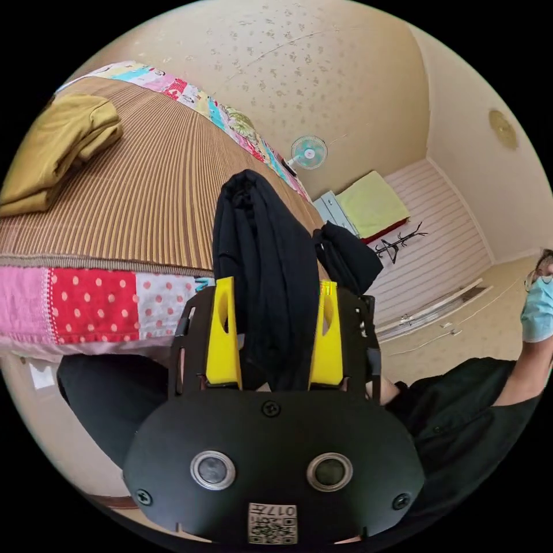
1. What's the distance to the spot at pixel column 395, row 174 from the camera position?
[a] 148 cm [b] 210 cm
[b] 210 cm
2. Camera distance of the spot at pixel column 412, row 193?
[a] 129 cm [b] 84 cm [c] 198 cm
[c] 198 cm
3. Does the camera see the spot at pixel column 151, row 329 at a greater distance than the spot at pixel column 276, row 141?
[a] No [b] Yes
[a] No
4. Depth estimate for the spot at pixel column 166, row 196, please.
[a] 89 cm [b] 47 cm [c] 24 cm [d] 13 cm
[c] 24 cm
